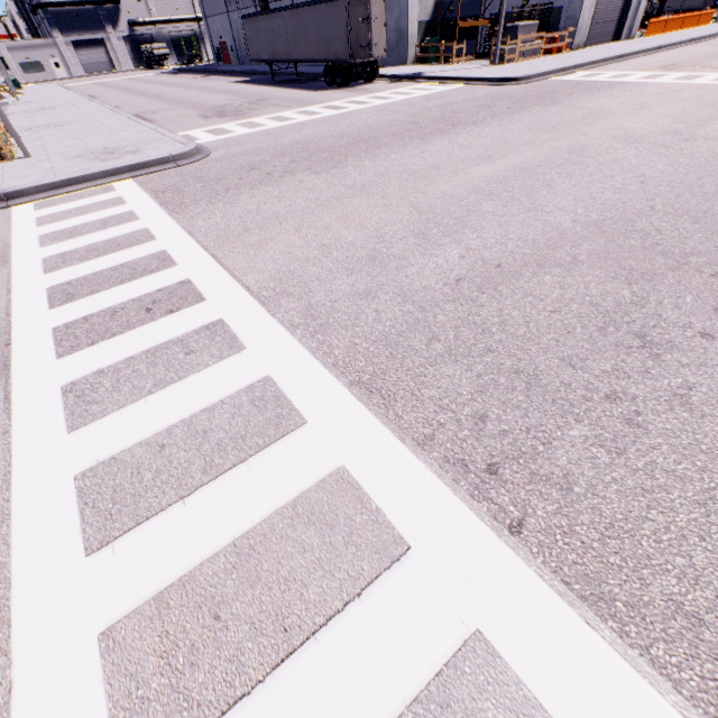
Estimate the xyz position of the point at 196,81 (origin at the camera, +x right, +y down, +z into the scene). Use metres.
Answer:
(-15.82, -27.09, 35.03)

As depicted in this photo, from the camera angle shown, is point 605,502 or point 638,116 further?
point 638,116

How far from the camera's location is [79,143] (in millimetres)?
13555

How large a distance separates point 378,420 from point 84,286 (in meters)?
5.35

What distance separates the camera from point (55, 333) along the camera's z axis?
4.75 m

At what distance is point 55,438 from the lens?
11.3 ft

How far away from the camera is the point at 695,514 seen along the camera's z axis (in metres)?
2.50

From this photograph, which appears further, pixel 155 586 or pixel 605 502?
pixel 605 502

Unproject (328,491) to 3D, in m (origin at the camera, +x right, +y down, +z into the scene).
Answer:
(-0.24, 1.05, 2.83)

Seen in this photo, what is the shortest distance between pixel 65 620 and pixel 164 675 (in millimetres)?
818

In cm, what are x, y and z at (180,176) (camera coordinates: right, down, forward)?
(-497, -506, 997)

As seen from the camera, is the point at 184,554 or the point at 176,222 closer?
the point at 184,554

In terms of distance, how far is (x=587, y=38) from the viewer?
25.6 meters

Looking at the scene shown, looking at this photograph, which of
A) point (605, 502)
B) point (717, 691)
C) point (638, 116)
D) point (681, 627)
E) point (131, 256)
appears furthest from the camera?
point (638, 116)

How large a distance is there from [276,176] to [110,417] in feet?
25.5

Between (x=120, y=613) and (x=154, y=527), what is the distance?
539 millimetres

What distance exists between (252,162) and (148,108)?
58.9 ft

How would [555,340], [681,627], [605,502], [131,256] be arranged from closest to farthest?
[681,627] < [605,502] < [555,340] < [131,256]

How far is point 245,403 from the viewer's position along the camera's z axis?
3.58 m

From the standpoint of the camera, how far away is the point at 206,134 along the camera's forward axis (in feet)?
47.0

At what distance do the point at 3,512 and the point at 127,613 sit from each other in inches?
61.2

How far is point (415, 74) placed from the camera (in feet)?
71.4

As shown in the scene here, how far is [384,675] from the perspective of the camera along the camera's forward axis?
6.57 ft
